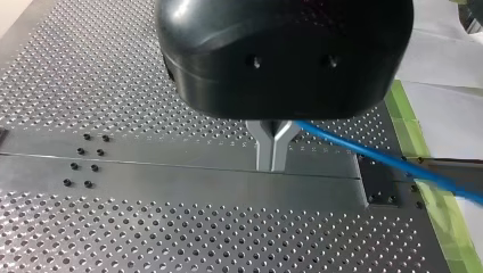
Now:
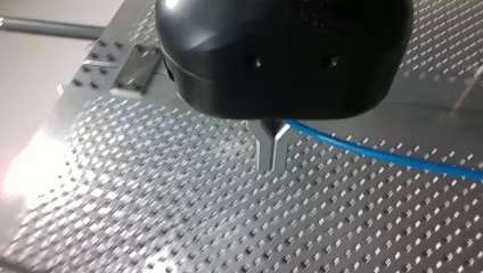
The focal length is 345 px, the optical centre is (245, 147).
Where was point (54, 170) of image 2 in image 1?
out of view
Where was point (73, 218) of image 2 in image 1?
out of view
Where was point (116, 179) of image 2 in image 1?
out of view
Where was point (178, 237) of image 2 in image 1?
out of view
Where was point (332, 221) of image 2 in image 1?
out of view
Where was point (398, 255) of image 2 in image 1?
out of view
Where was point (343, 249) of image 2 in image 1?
out of view
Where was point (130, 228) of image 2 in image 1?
out of view
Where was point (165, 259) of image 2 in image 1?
out of view
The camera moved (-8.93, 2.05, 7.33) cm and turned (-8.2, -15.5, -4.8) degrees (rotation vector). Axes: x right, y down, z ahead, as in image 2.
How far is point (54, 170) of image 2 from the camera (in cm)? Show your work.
In image 1: out of view, so can't triangulate
Depth by eye ≈ 45.5 cm
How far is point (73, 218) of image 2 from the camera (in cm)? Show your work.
In image 1: out of view, so can't triangulate
Depth by eye ≈ 41.6 cm
